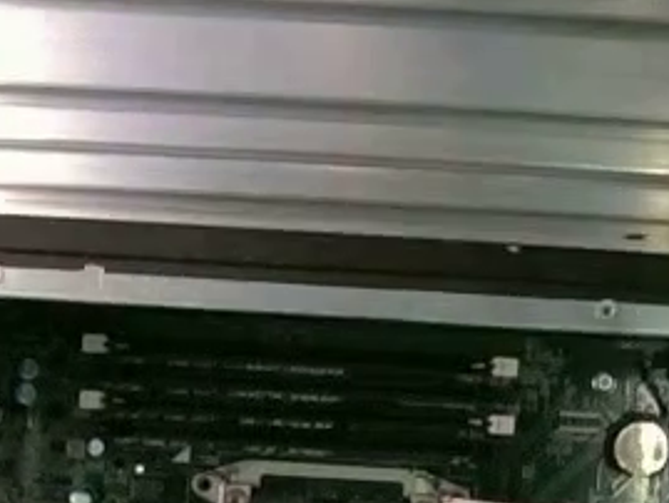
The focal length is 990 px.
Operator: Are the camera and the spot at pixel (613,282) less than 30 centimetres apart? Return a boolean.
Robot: True
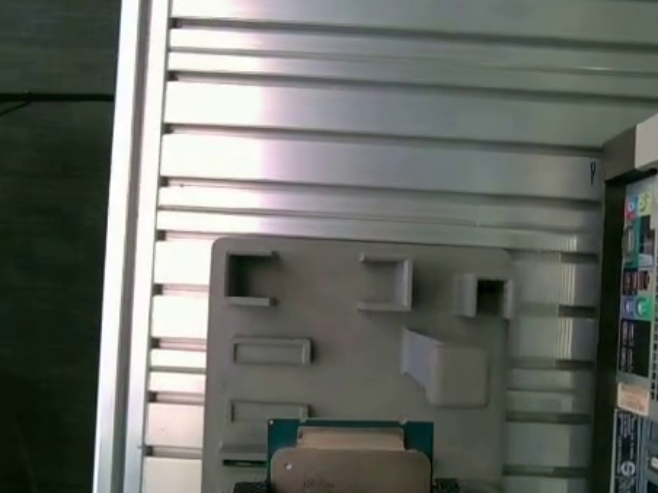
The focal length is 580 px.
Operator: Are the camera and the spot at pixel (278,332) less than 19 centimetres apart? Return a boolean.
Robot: False
